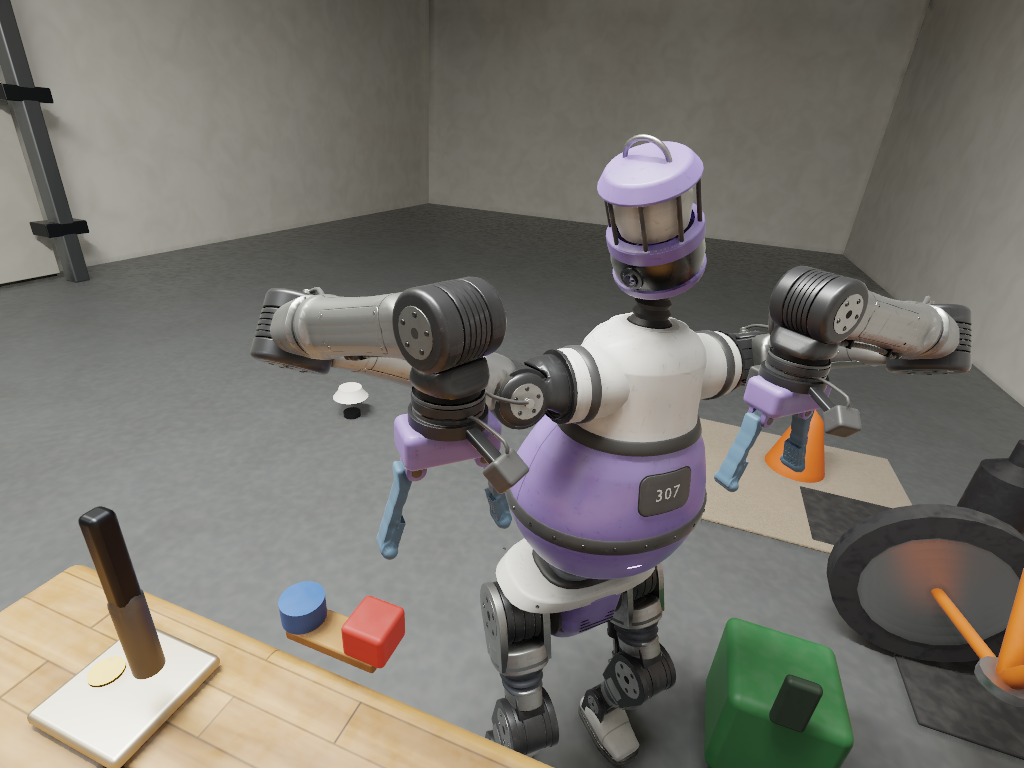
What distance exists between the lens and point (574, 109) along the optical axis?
33.551 feet

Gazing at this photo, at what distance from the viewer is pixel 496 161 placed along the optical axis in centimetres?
1113.3

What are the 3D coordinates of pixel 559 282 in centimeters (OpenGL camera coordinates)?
(57.7, 123.4, -631.5)

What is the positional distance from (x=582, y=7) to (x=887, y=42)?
5.075 meters

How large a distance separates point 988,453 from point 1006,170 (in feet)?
11.013

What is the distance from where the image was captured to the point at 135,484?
2.414 metres

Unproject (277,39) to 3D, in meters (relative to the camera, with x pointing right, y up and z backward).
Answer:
(-3.241, 4.762, -7.181)

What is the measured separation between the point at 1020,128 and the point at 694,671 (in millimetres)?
6069

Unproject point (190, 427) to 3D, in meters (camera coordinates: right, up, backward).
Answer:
(-1.780, -0.241, -2.877)

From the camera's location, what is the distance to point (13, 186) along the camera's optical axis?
4596 mm

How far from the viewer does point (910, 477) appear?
9.630 feet

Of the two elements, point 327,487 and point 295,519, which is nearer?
point 295,519

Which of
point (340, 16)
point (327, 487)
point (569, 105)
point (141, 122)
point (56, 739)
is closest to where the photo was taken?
point (56, 739)

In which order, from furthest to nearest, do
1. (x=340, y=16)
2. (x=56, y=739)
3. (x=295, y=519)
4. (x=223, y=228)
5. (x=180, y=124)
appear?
(x=340, y=16) → (x=223, y=228) → (x=180, y=124) → (x=295, y=519) → (x=56, y=739)

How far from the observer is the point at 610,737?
1.483 metres

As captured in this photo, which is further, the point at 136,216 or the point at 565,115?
the point at 565,115

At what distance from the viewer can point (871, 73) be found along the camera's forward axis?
27.942 ft

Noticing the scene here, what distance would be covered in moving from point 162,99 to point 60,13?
109.4 centimetres

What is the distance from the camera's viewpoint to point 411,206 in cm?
1133.5

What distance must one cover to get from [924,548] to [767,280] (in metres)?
6.313

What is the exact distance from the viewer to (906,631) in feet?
5.862

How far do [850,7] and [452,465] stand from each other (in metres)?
10.253
